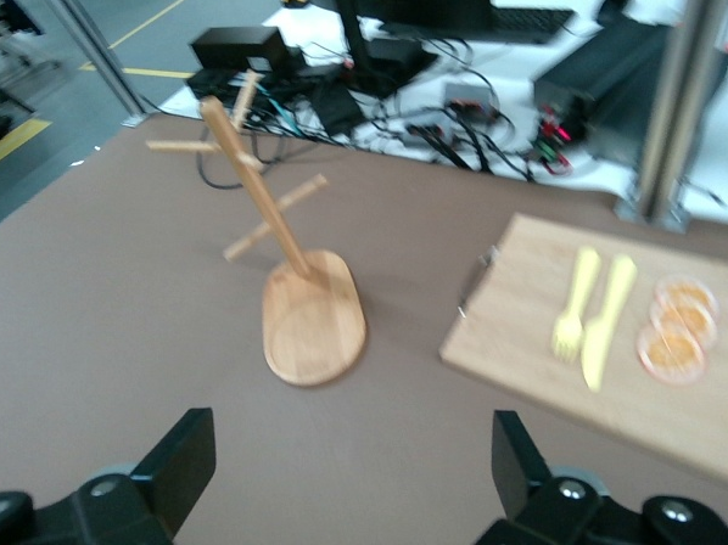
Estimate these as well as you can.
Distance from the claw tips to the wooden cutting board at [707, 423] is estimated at seventeen inches.
